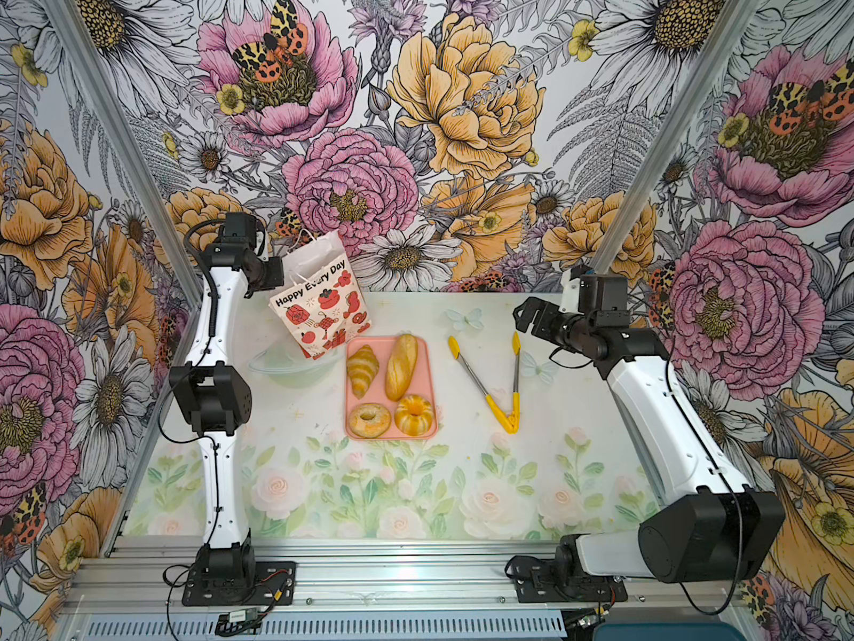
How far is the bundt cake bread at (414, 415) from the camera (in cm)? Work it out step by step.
Endpoints: (414, 393), (414, 437)
Real size ≈ 10.0 cm
Size in pixels = 437 − 393 = 44 px
Focal length ≈ 410 px
Distance = focal length × real size ÷ size in pixels = 410 × 10.0 ÷ 44 = 93.2 cm
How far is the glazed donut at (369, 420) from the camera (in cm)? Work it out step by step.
Endpoints: (348, 420), (390, 420)
Real size ≈ 9.7 cm
Size in pixels = 390 − 348 = 42 px
Distance = focal length × real size ÷ size in pixels = 410 × 9.7 ÷ 42 = 94.7 cm
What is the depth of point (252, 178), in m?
0.983
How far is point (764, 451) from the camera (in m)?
0.702
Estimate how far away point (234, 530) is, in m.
0.654
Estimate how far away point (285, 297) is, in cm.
92.2
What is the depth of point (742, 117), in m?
0.740
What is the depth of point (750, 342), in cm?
72.8
